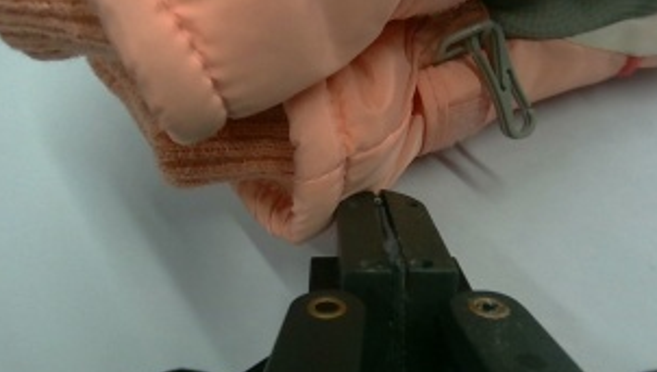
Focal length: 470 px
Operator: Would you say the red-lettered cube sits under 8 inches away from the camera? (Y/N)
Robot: no red-lettered cube visible
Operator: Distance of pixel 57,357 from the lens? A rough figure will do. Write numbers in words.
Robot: five inches
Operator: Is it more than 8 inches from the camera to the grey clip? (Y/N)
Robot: N
